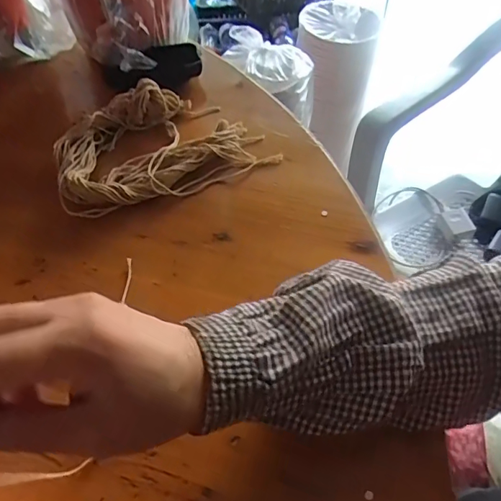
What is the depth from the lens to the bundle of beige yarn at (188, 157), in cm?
45.4
